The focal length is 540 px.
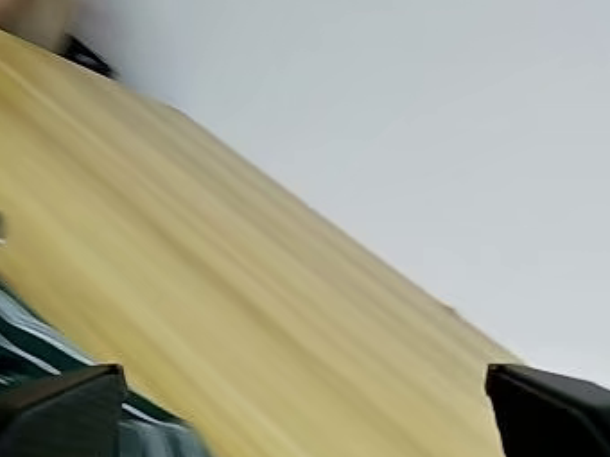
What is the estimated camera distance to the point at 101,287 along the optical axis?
0.344 m

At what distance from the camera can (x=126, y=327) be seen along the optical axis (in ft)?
1.042

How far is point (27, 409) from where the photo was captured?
67 millimetres

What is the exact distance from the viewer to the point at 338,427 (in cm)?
34.3

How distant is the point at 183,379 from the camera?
0.986ft

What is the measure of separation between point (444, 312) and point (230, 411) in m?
0.543

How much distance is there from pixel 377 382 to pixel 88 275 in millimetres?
239

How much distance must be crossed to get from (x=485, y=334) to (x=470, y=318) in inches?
1.22

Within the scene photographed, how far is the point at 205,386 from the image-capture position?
30.4cm

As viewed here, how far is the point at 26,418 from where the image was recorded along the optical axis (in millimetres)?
66

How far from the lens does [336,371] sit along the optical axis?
41.5 centimetres

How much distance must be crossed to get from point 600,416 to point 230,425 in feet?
0.814

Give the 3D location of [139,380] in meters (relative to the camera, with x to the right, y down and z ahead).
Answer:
(-0.087, 0.079, 0.276)

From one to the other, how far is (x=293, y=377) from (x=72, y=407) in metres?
0.304

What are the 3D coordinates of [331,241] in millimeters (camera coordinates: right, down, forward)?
(37, 19, 781)

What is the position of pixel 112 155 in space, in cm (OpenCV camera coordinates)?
(-20.1, -7.4, 59.1)

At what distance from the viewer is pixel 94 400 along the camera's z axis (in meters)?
0.086
